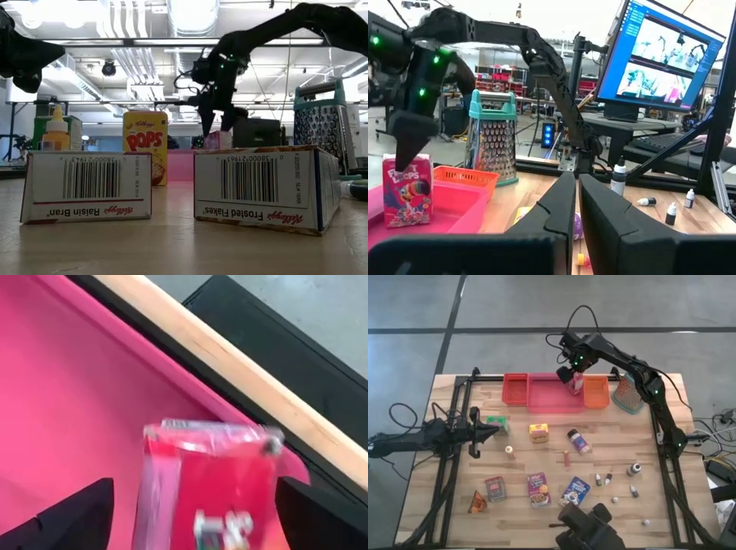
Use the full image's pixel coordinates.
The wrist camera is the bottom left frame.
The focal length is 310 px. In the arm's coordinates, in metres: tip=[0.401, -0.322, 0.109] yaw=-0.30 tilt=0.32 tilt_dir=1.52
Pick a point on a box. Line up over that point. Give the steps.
Box: at (215, 508)
Where the gripper would land: (201, 494)
Offset right in the image ≈ 0.004 m
Offset up in the image ≈ 0.000 m
Image right, in the arm's axes = (cos(yaw), sin(yaw)) = (cos(-0.30), sin(-0.30)) = (0.955, -0.296)
Image up, in the arm's axes = (-sin(yaw), cos(yaw)) = (0.296, 0.955)
Move = offset right × image right + offset up × image up = 0.004 × (0.955, -0.296) + 0.000 × (0.296, 0.955) = (0.004, -0.001) m
Target = tip + move = (0.401, -0.322) + (0.004, -0.001) = (0.405, -0.323) m
Length of the move = √(0.004² + (-0.001)²) = 0.004 m
Lined up before the move (within 0.02 m)? 0.004 < 0.02, so yes
